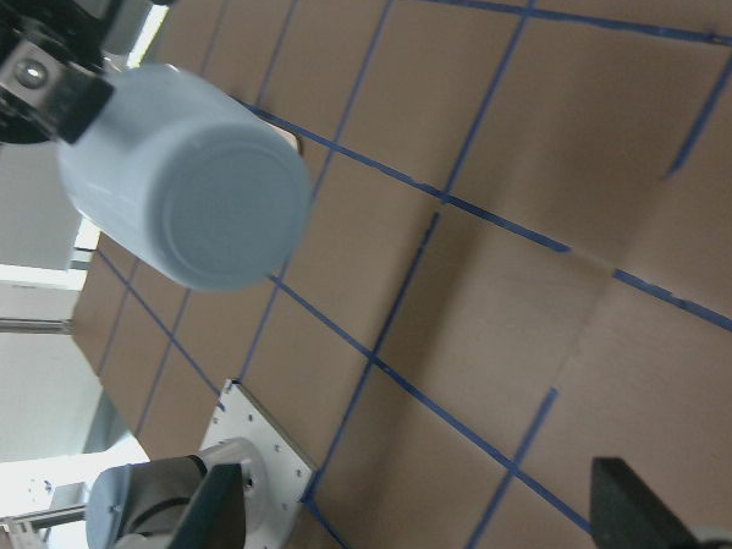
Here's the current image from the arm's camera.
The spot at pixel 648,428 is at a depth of 21.1 in.
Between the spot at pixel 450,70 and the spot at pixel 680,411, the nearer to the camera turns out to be the spot at pixel 680,411.
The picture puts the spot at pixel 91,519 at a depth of 29.5 in.
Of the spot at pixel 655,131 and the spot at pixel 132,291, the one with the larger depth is the spot at pixel 132,291.
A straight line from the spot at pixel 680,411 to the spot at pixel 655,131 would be 10.7 in long.
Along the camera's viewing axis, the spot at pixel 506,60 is 27.0 in out.
